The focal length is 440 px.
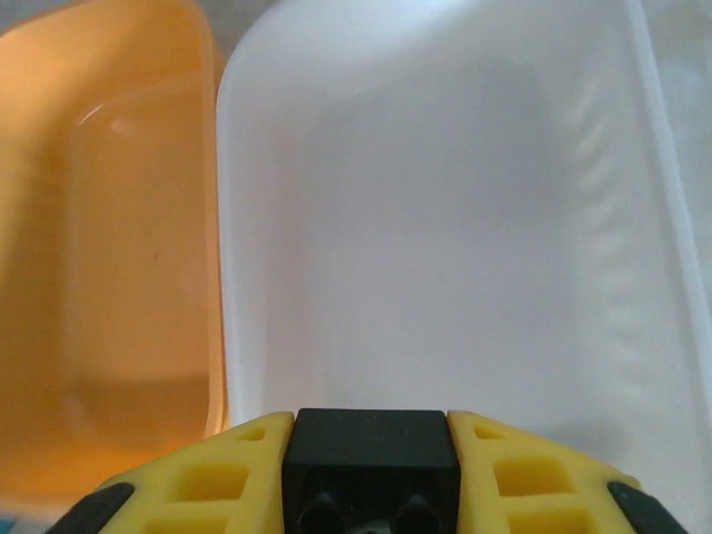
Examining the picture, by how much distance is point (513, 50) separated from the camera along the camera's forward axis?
206 mm

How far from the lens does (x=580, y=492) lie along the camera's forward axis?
0.198 ft

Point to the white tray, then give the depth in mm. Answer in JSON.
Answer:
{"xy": [466, 223], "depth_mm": 214}

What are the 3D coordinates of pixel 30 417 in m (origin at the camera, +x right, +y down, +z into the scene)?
(-0.184, 0.083, 0.245)

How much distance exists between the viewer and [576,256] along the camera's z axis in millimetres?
198

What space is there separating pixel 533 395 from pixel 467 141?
12.5cm

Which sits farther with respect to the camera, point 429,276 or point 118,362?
point 118,362

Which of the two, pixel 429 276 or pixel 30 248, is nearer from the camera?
pixel 429 276

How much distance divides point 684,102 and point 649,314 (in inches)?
4.27

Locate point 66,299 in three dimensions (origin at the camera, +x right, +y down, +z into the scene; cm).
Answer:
(-18.2, 1.8, 27.3)

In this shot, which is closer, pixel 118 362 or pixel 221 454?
pixel 221 454

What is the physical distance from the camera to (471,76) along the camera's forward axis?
21.9 cm

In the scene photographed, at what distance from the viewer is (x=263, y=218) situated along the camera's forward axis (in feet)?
0.666

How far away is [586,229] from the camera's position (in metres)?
0.196

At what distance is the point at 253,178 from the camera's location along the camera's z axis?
198mm

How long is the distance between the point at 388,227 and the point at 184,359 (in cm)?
13.8

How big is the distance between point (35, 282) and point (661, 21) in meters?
0.363

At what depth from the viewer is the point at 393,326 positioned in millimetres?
218
